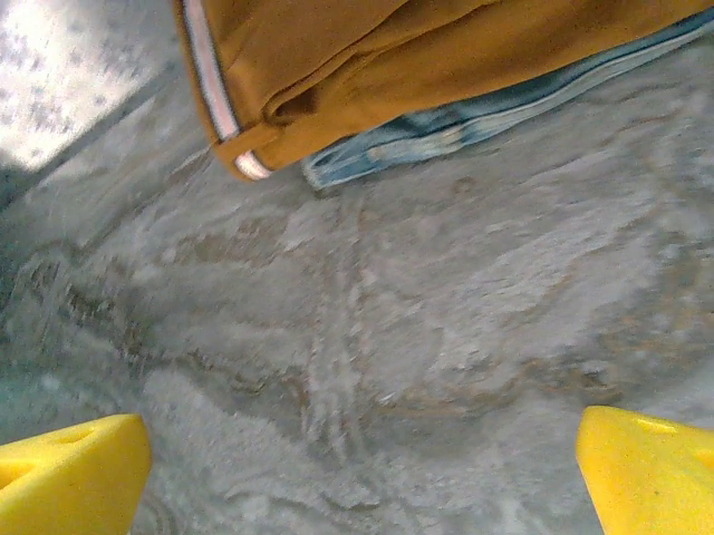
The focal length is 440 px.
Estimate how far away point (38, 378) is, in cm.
43.8
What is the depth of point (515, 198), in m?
0.268
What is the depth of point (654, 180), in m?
0.237
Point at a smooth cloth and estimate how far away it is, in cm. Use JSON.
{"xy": [293, 77], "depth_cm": 21.9}
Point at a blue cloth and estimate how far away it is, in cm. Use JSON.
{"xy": [420, 136], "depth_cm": 27.7}
